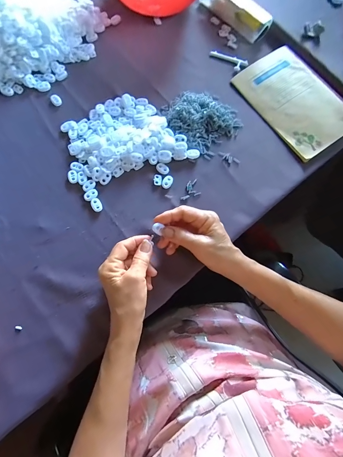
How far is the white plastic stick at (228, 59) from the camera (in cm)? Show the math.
Endpoints: (209, 54), (247, 66)
Physical size ≈ 7.8 cm
Size in the image = √((247 − 209)² + (66 − 54)²) = 40 px
Focal length ≈ 240 px
Distance = focal length × physical size ÷ size in the image = 240 × 7.8 ÷ 40 = 46.8 cm
